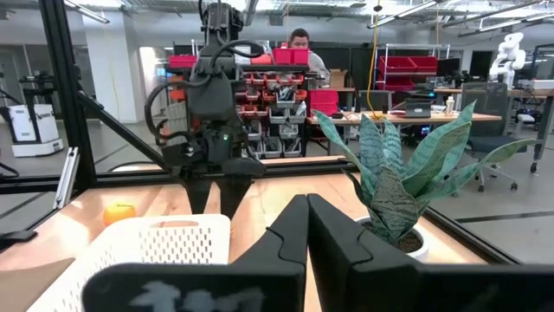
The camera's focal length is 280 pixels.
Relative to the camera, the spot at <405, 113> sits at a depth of 260.8 centimeters.
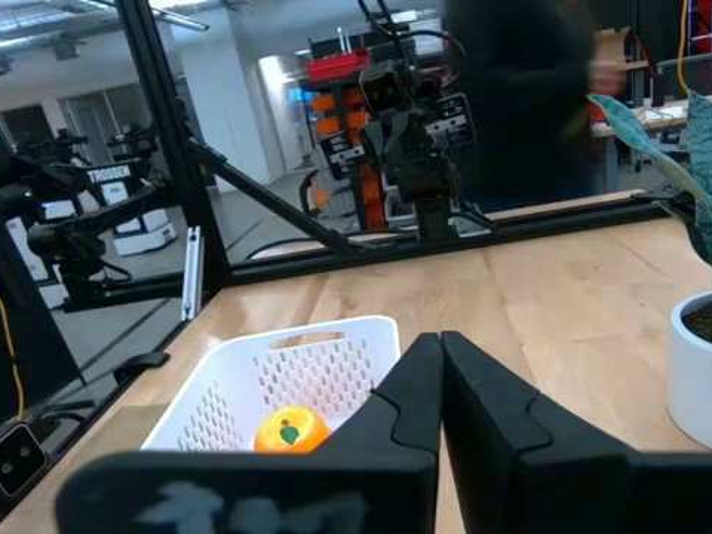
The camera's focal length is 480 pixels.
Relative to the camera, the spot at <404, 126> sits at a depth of 53.4 centimeters.
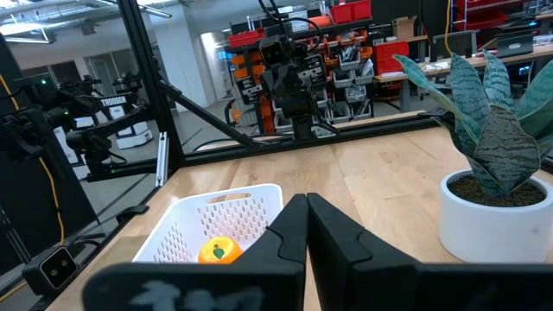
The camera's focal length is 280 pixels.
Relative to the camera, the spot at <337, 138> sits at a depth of 71.6 centimeters.
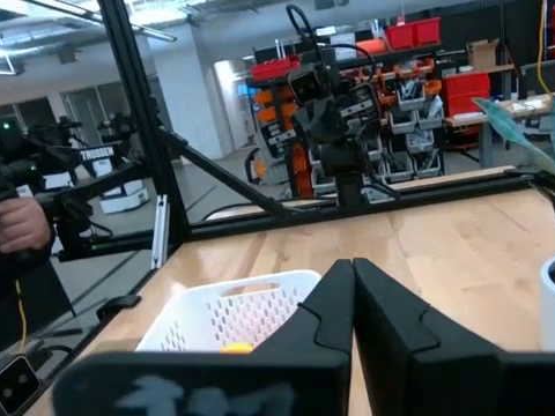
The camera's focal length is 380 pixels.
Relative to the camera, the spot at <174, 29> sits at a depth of 487.0 centimeters.
